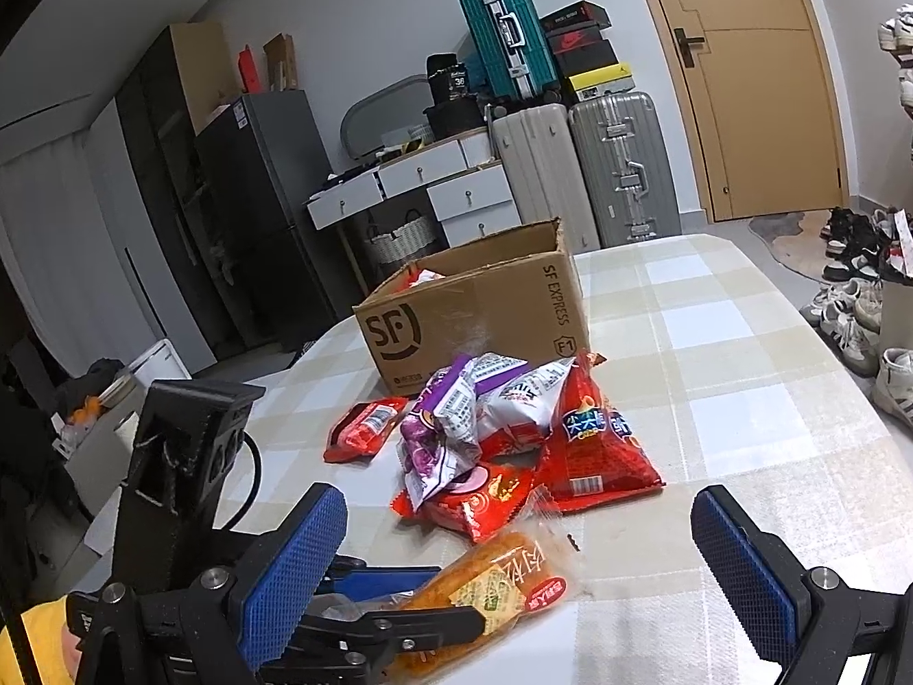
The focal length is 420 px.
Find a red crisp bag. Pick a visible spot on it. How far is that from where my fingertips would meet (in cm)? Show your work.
Where the fingertips would meet: pixel (522, 487), depth ≈ 12.9 cm
Red crisp bag: pixel (593, 461), depth ≈ 23.9 cm
Forward = object depth − fingertip depth = 23.9 − 12.9 = 11.0 cm
Right of the fingertips ≈ 4.2 cm
Down from the fingertips ≈ 1.6 cm
Straight-line distance = √(forward² + right² + down²) = √(11.0² + 4.2² + 1.6²) = 11.9 cm
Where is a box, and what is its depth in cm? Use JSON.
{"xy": [508, 294], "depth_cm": 34.9}
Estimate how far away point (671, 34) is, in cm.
161.6
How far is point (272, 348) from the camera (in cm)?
248.0
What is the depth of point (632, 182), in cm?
161.6
